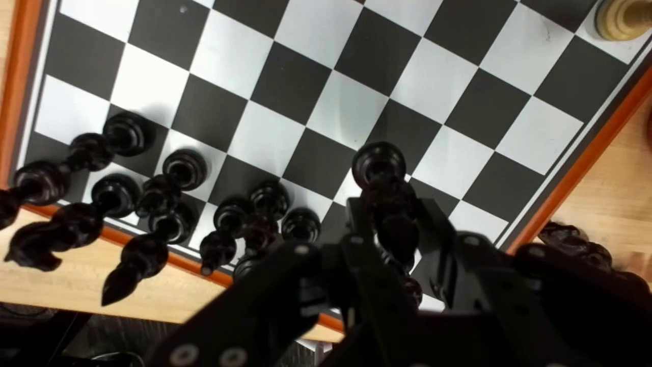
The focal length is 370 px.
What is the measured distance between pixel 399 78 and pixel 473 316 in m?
0.17

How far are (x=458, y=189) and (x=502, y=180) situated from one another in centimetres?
3.0

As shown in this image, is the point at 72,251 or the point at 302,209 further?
the point at 72,251

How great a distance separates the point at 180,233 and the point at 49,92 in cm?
12.1

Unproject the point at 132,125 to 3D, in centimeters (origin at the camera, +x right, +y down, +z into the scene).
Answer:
(-12.1, -3.6, 23.4)

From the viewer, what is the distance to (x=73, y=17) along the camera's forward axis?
0.22 m

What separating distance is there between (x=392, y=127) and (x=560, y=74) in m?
0.10

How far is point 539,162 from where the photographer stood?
0.820ft

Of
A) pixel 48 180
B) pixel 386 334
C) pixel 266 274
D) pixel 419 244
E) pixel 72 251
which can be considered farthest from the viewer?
pixel 72 251

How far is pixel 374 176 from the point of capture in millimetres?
190

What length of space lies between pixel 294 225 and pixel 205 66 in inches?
4.59

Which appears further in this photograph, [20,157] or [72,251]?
[72,251]

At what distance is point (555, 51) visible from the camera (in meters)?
0.22

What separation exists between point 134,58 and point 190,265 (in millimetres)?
153

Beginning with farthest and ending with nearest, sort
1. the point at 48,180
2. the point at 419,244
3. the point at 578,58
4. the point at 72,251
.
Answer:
1. the point at 72,251
2. the point at 48,180
3. the point at 578,58
4. the point at 419,244

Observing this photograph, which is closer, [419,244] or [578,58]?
[419,244]

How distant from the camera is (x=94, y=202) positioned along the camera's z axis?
242mm

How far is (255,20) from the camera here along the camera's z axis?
0.719ft

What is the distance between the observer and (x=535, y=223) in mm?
273

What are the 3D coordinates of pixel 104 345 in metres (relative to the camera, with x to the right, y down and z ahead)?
(-0.960, 0.700, 1.616)

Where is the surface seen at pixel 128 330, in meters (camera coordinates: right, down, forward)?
(-0.832, 0.615, 1.573)

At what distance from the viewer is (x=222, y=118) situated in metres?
0.24

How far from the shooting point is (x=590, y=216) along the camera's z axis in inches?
11.19
